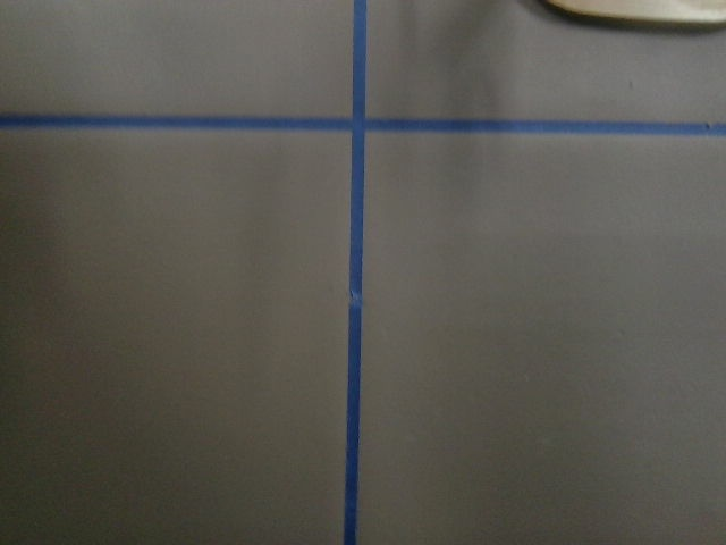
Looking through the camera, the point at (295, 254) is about 398 mm away.
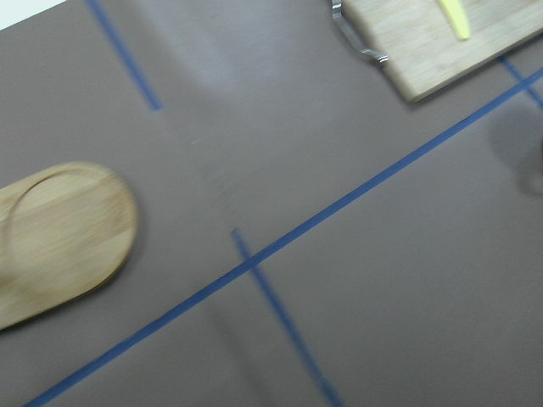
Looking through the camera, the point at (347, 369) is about 387 mm away.
